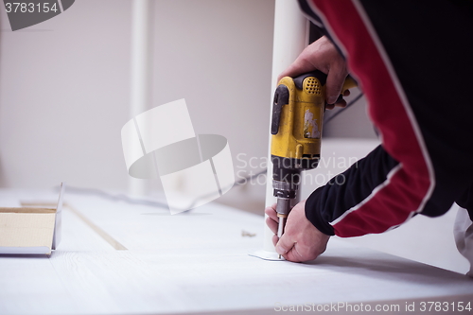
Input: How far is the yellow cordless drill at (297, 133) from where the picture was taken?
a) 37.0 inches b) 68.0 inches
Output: a
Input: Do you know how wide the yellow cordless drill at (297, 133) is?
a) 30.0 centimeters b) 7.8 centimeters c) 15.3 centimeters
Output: b
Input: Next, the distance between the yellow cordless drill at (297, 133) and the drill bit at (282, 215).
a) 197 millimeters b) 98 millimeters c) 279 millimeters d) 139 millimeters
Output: d
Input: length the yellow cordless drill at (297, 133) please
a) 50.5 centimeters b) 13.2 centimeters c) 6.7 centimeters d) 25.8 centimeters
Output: d
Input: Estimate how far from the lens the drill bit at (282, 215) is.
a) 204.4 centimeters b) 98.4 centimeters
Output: b
